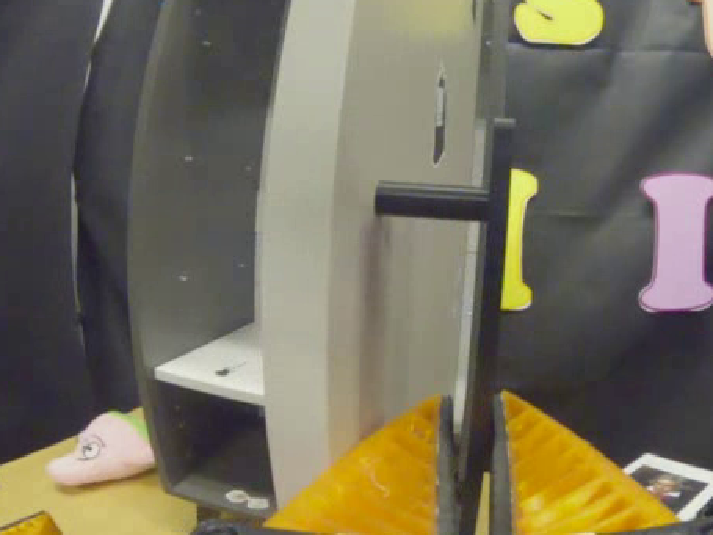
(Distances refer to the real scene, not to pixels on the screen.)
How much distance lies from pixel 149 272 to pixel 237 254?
0.149 m

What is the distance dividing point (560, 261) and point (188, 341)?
2.051ft

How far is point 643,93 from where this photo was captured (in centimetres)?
74.1

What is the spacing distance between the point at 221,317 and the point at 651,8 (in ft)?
3.193

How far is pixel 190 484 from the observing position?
0.538 metres

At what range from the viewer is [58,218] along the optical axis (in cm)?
103.7

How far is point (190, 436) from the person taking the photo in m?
0.556

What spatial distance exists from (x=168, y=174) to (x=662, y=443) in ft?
3.206

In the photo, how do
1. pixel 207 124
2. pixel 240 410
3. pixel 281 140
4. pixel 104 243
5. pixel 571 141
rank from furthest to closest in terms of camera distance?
pixel 104 243
pixel 571 141
pixel 240 410
pixel 207 124
pixel 281 140

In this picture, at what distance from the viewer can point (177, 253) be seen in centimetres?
51.6

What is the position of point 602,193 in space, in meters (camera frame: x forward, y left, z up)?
(0.789, -0.430, 0.141)

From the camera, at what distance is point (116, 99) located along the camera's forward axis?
1.017 m

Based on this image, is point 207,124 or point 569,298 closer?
point 207,124

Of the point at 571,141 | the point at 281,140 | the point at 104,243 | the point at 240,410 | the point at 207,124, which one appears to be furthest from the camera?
the point at 104,243

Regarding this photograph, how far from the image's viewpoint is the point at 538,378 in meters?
0.866

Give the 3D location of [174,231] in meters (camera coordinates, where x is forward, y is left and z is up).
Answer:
(0.506, 0.195, 0.037)

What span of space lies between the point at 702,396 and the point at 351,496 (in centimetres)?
94.1

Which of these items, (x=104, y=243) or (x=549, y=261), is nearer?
(x=549, y=261)

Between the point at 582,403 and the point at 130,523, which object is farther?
the point at 582,403

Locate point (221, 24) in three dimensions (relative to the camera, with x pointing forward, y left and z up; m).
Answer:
(0.497, 0.170, 0.304)

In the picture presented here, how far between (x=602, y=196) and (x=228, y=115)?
2.092 ft

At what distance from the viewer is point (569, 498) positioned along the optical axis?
0.283 feet

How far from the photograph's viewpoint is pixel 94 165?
1.045 m
